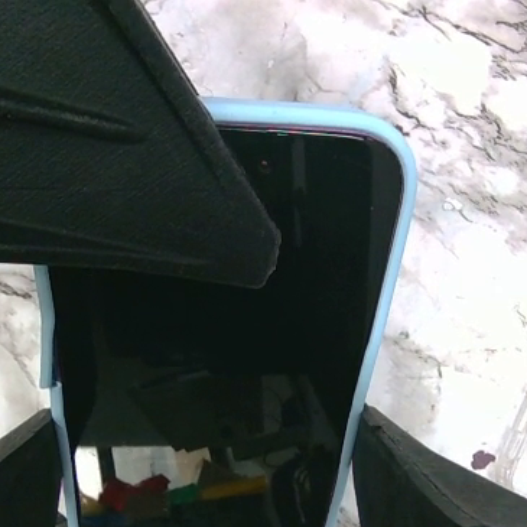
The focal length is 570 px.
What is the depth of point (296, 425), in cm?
13.8
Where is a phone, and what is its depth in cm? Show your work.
Pixel: (207, 400)
Edges: (42, 311), (366, 390)
Size in the image = sqrt((366 - 42)**2 + (390 - 311)**2) = 333 px
Actual size ~ 7.5 cm
Depth = focal length * actual size / size in the image = 570 * 7.5 / 333 = 12.8 cm
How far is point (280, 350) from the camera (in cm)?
12.7
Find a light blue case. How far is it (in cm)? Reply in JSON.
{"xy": [254, 113], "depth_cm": 10.2}
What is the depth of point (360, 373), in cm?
13.1
